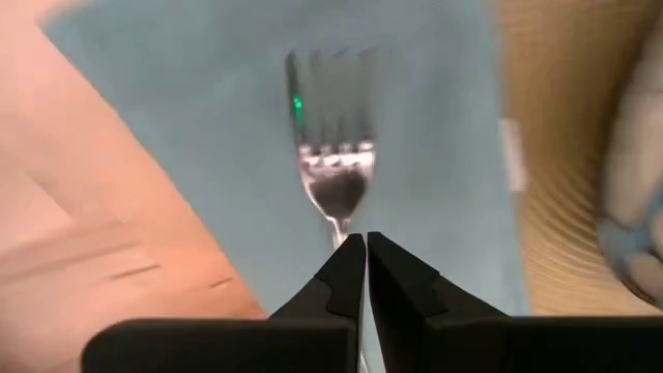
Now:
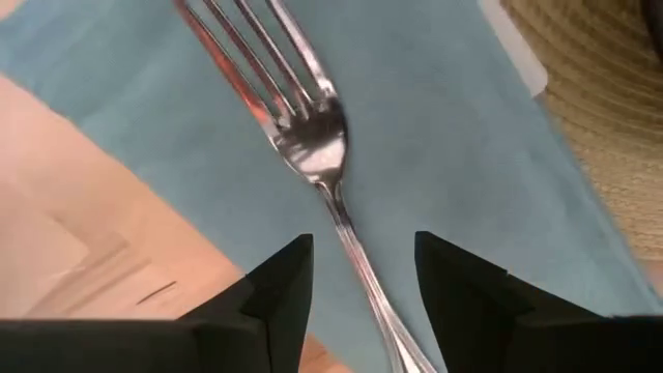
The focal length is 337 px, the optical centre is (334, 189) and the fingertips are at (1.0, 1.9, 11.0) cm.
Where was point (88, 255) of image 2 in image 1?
[69, 224]
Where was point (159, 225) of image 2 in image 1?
[162, 213]
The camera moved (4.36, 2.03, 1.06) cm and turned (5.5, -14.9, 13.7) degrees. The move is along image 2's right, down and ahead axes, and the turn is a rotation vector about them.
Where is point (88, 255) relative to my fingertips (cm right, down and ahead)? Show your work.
In image 1: (69, 224)
Lens distortion: small
Without the rotation = (69, 224) rotated by (-5.5, 14.9, -13.7) degrees = (201, 295)
Shift in x = 201 - 88 = 113 px
Pixels from centre = 201 - 334 = -133 px
Depth = (focal length * move right - pixels from centre * move ahead) / shift = (337 * 4.36 - (-133) * 1.06) / 113 = (1469.32 - (-140.98)) / 113 = 1610.3 / 113 = 14.3 cm
Right of the camera = (x - centre x) * depth / focal length = (88 - 334) * 14.3 / 337 = -10.4 cm
Down from the camera = (y - centre y) * depth / focal length = (255 - 189) * 14.3 / 337 = 2.8 cm
Offset = (right, down, depth) - fingertips = (-10.4, 2.8, 14.3) - (1.0, 1.9, 11.0) = (-11.4, 0.9, 3.3) cm
Between the fingers? no
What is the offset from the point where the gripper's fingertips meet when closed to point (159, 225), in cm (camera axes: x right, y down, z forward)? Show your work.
In image 1: (162, 213)
Lens distortion: small
Without the rotation = (162, 213) rotated by (-5.5, 14.9, -13.7) degrees = (272, 270)
Shift in x = 272 - 159 = 113 px
Pixels from centre = 272 - 334 = -62 px
Depth = (focal length * move right - pixels from centre * move ahead) / shift = (337 * 4.36 - (-62) * 1.06) / 113 = (1469.32 - (-65.72)) / 113 = 1535.04 / 113 = 13.6 cm
Right of the camera = (x - centre x) * depth / focal length = (159 - 334) * 13.6 / 337 = -7.1 cm
Down from the camera = (y - centre y) * depth / focal length = (225 - 189) * 13.6 / 337 = 1.5 cm
Offset = (right, down, depth) - fingertips = (-7.1, 1.5, 13.6) - (1.0, 1.9, 11.0) = (-8.1, -0.4, 2.6) cm
Between the fingers? no
